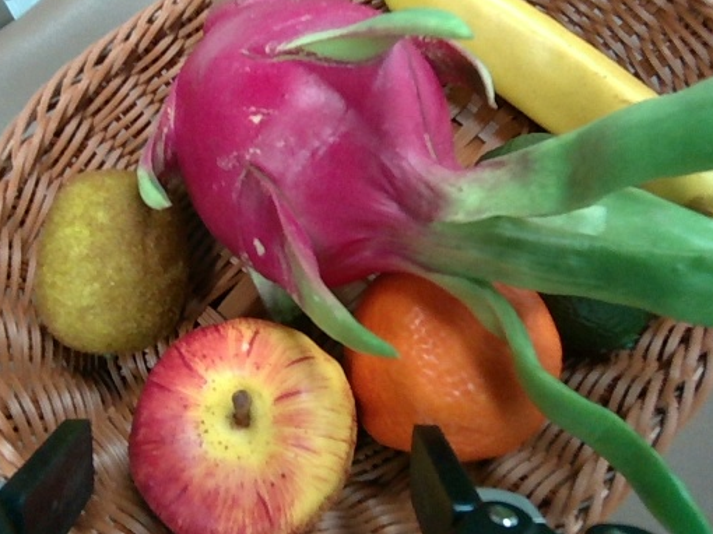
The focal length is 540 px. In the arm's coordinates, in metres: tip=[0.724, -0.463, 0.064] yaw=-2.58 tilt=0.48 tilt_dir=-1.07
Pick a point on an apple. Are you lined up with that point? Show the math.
Apple: pixel (243, 429)
Spot straight below the gripper: (252, 455)
Error right in the picture: about -0.003 m
Error up in the picture: about 0.007 m
Picture right, in the arm's axes = (cos(yaw), sin(yaw)) = (cos(-2.58), sin(-2.58)) = (-0.846, -0.533)
Picture up, in the arm's axes = (-sin(yaw), cos(yaw)) = (0.533, -0.846)
Move = error right * picture right + error up * picture up = -0.003 * (-0.846, -0.533) + 0.007 * (0.533, -0.846) = (0.006, -0.004) m
Goal = tip + move = (0.724, -0.463) + (0.006, -0.004) = (0.730, -0.467) m
Length of the move = sqrt(0.006^2 + (-0.004)^2) = 0.007 m
Lined up (within 0.02 m)? 0.007 < 0.02, so yes
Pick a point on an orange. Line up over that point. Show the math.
Orange: pixel (452, 380)
Spot straight below the gripper: (252, 455)
Error right in the picture: about 0.059 m
Error up in the picture: about 0.019 m
Picture right, in the arm's axes = (cos(yaw), sin(yaw)) = (cos(-2.58), sin(-2.58)) = (-0.846, -0.533)
Picture up, in the arm's axes = (-sin(yaw), cos(yaw)) = (0.533, -0.846)
Move = error right * picture right + error up * picture up = 0.059 * (-0.846, -0.533) + 0.019 * (0.533, -0.846) = (-0.040, -0.048) m
Goal = tip + move = (0.724, -0.463) + (-0.040, -0.048) = (0.684, -0.511) m
Length of the move = sqrt((-0.040)^2 + (-0.048)^2) = 0.062 m
Lined up already (within 0.02 m)? 0.062 >= 0.02, so no
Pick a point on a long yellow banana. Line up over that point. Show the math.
Long yellow banana: pixel (554, 76)
Spot straight below the gripper: (252, 455)
Error right in the picture: about 0.129 m
Error up in the picture: about 0.152 m
Picture right, in the arm's axes = (cos(yaw), sin(yaw)) = (cos(-2.58), sin(-2.58)) = (-0.846, -0.533)
Picture up, in the arm's axes = (-sin(yaw), cos(yaw)) = (0.533, -0.846)
Move = error right * picture right + error up * picture up = 0.129 * (-0.846, -0.533) + 0.152 * (0.533, -0.846) = (-0.028, -0.197) m
Goal = tip + move = (0.724, -0.463) + (-0.028, -0.197) = (0.696, -0.660) m
Length of the move = sqrt((-0.028)^2 + (-0.197)^2) = 0.199 m
Lined up already (within 0.02 m)? 0.199 >= 0.02, so no
